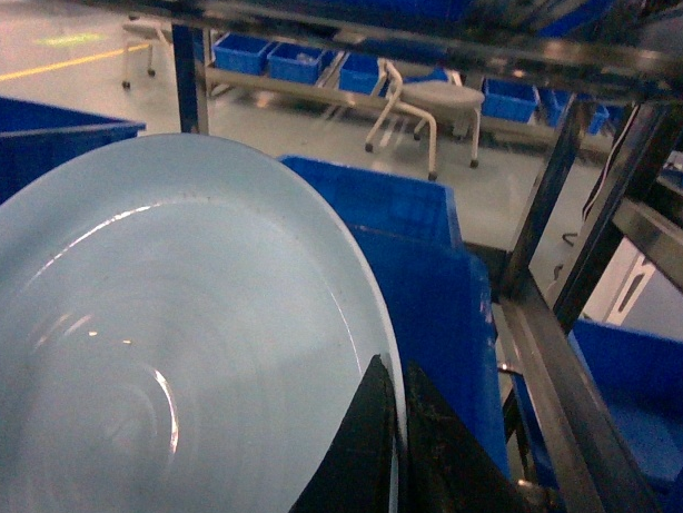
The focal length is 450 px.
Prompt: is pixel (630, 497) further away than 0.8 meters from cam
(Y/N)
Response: N

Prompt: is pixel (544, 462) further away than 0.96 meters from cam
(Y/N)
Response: N

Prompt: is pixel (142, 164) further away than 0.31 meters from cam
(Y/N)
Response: N

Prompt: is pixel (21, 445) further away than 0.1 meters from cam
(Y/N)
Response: Y

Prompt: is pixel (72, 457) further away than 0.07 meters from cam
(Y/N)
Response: Y

